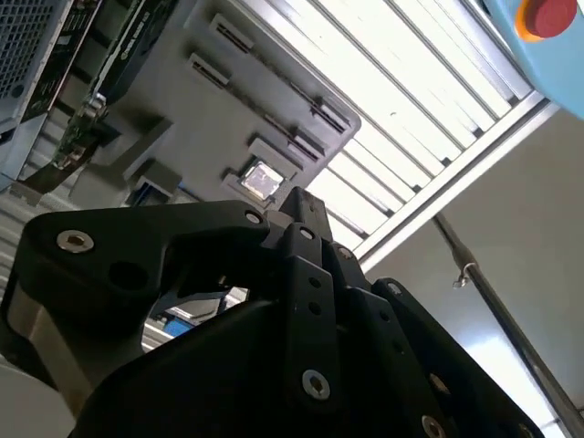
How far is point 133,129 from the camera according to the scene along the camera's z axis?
34.7 centimetres

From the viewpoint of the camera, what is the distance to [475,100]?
339 mm

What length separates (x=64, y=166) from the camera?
28.9 cm

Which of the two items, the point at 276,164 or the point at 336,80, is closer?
the point at 336,80

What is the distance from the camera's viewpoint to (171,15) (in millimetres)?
265

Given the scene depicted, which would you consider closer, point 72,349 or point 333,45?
point 72,349

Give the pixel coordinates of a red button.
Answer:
[547,14]

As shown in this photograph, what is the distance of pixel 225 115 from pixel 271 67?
0.061 m

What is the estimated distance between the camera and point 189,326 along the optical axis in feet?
0.896

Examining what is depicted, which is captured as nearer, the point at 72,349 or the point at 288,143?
the point at 72,349

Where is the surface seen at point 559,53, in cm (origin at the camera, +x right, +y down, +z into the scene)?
(21.5, -13.2, 28.6)

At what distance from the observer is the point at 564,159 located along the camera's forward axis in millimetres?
1157

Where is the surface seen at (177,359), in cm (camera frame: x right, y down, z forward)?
(-2.0, 2.5, 6.4)

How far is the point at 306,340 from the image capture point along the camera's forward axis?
0.233 feet

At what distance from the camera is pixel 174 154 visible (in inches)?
14.16

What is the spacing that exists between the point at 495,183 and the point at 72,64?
124.9 centimetres

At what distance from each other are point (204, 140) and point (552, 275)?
1550mm

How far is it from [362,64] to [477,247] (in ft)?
4.004
